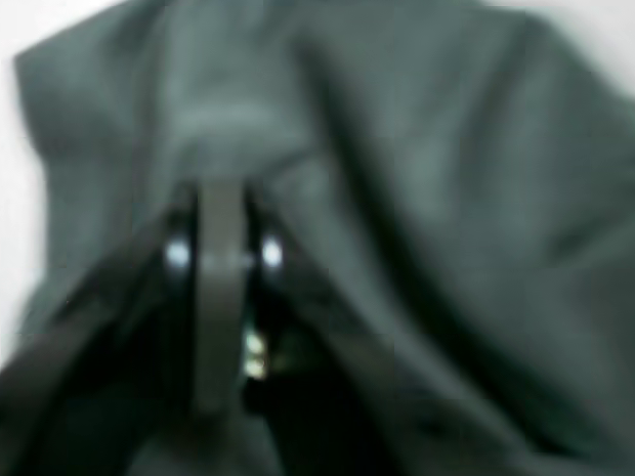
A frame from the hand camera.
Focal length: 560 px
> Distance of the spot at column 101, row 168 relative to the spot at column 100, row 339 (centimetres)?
8 cm
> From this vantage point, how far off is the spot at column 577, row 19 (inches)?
7 in
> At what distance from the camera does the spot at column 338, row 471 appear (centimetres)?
7 cm
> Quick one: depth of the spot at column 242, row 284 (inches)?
4 in
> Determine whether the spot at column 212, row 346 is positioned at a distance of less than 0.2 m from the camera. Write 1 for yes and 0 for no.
1
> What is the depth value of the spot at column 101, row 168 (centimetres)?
14 cm
